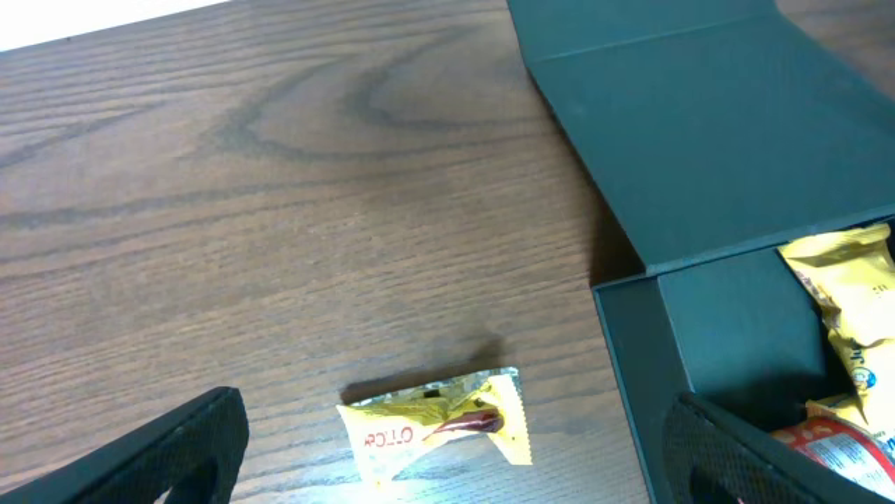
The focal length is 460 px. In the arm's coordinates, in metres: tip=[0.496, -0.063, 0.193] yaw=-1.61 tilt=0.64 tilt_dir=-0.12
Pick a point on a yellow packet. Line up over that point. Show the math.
Yellow packet: pixel (409, 420)
Going straight down, the gripper lands at: (429, 360)
Gap right in the image ~ -0.011 m
Gap up in the image ~ -0.030 m
Image right, in the arm's axes = (cos(yaw), sin(yaw)) = (cos(-1.61), sin(-1.61)) = (-0.039, -0.999)
Image up, in the arm's axes = (-sin(yaw), cos(yaw)) = (0.999, -0.039)
Move = gap right * image right + gap up * image up = -0.011 * (-0.039, -0.999) + (-0.030) * (0.999, -0.039) = (-0.030, 0.012) m
Goal = tip + move = (0.496, -0.063) + (-0.030, 0.012) = (0.466, -0.051) m
Length of the move = sqrt((-0.030)**2 + 0.012**2) = 0.032 m
Already lined up (within 0.02 m)? 0.032 >= 0.02, so no
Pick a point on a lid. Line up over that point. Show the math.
Lid: pixel (732, 130)
Going straight down, the gripper lands at: (429, 360)
Gap right in the image ~ 0.179 m
Gap up in the image ~ 0.139 m
Image right, in the arm's axes = (cos(yaw), sin(yaw)) = (cos(-1.61), sin(-1.61)) = (-0.039, -0.999)
Image up, in the arm's axes = (-sin(yaw), cos(yaw)) = (0.999, -0.039)
Move = gap right * image right + gap up * image up = 0.179 * (-0.039, -0.999) + 0.139 * (0.999, -0.039) = (0.132, -0.184) m
Goal = tip + move = (0.496, -0.063) + (0.132, -0.184) = (0.628, -0.247) m
Length of the move = sqrt(0.132**2 + (-0.184)**2) = 0.226 m
Already lined up (within 0.02 m)? 0.226 >= 0.02, so no
